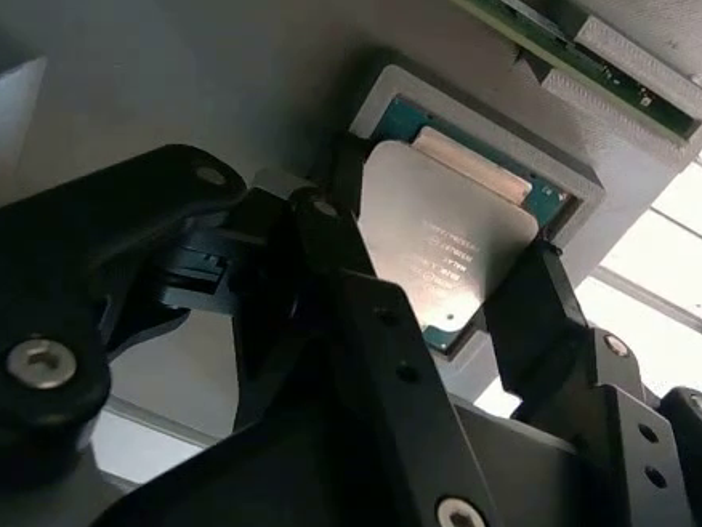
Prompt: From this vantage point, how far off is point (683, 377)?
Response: Roughly 18.7 centimeters.

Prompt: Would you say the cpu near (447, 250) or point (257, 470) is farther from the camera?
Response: That would be the cpu near (447, 250).

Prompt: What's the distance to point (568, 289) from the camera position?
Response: I'd say 13.3 centimeters.

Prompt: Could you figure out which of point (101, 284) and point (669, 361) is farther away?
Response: Looks like point (669, 361).

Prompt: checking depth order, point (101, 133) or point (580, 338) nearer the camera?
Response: Point (580, 338), it seems.

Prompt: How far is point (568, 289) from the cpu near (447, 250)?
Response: Around 2.8 centimeters, point to point.

